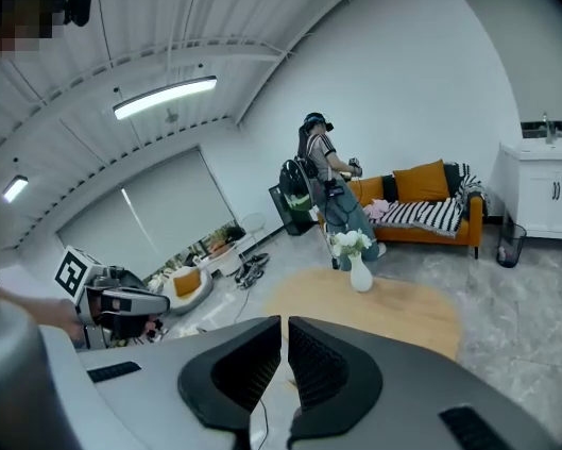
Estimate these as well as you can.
- Does the camera see the table located at (415, 310) at a greater distance than the surface at (149, 242)?
A) No
B) Yes
- A
- What's the camera's distance to the surface at (368, 216)?
A) 95 cm
B) 246 cm
C) 153 cm
D) 59 cm
- C
- does the surface at (197, 261) exceed 100 cm in distance from the camera
A) No
B) Yes
- B
